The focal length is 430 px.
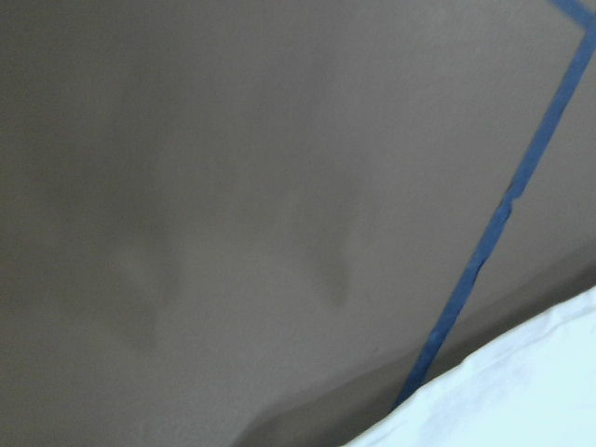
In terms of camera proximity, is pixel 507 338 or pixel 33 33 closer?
pixel 33 33

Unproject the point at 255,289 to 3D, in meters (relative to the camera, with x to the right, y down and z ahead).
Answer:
(-0.019, 0.028, 0.195)

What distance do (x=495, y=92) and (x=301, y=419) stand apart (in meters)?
0.19

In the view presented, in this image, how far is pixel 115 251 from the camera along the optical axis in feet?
0.58

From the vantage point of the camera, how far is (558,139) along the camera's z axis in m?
0.23

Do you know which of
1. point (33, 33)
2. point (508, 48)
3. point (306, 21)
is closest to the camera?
point (33, 33)

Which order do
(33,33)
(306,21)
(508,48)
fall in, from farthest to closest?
(508,48) → (306,21) → (33,33)

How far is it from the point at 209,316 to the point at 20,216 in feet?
0.28

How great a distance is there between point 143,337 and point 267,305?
0.179 ft

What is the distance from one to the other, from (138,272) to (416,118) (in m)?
0.14

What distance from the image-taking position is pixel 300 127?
191 millimetres

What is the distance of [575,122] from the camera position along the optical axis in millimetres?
228

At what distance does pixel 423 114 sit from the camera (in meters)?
0.20

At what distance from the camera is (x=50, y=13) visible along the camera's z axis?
6.37 inches

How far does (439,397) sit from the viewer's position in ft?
0.72

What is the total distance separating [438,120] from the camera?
0.681 feet

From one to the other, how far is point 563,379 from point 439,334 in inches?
3.28

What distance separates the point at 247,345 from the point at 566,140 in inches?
7.66

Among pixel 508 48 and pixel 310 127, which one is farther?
pixel 508 48

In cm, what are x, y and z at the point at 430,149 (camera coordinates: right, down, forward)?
(6.4, -3.7, 20.8)

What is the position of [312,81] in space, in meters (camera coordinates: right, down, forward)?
(0.006, -0.063, 0.190)

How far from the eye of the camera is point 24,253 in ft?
0.55

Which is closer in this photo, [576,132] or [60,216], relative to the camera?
[60,216]
